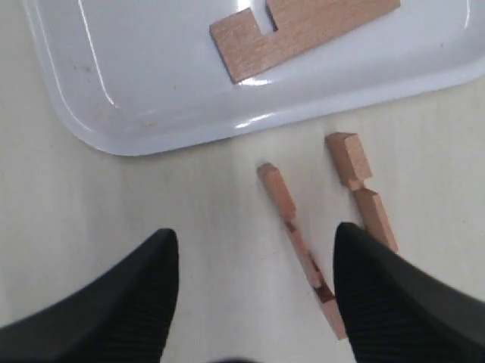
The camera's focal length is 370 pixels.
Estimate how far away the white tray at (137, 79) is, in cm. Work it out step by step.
Actual size ~ 17.5 cm
Opposite edges: (45, 77), (476, 77)
Size in pixels = 476 - 45 = 431 px
Distance from the camera = focal length * actual size / size in pixels = 370 * 17.5 / 431 = 15.0 cm
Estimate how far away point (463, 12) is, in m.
0.162
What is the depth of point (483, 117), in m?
0.170
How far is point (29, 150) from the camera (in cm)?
15.5
